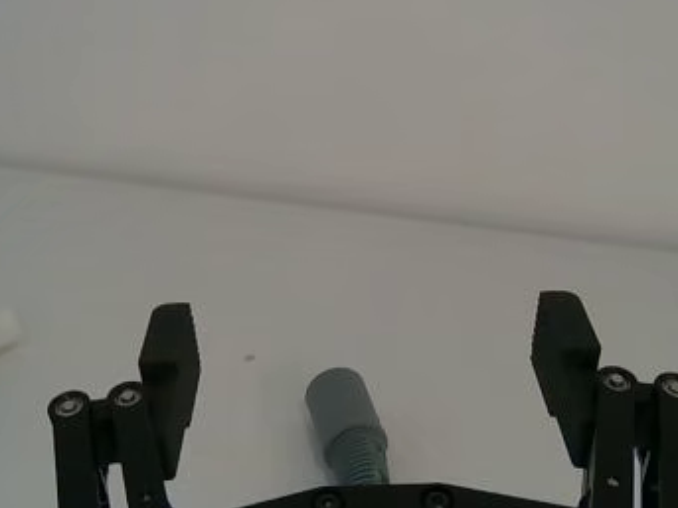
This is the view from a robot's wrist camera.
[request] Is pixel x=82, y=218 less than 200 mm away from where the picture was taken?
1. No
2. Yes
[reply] 1
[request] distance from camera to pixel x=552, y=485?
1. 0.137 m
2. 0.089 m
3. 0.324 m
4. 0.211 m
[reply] 3
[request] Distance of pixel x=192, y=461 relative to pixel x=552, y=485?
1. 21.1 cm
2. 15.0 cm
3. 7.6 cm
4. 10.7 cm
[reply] 2
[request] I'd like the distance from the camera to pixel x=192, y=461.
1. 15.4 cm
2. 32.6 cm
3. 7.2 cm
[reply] 2
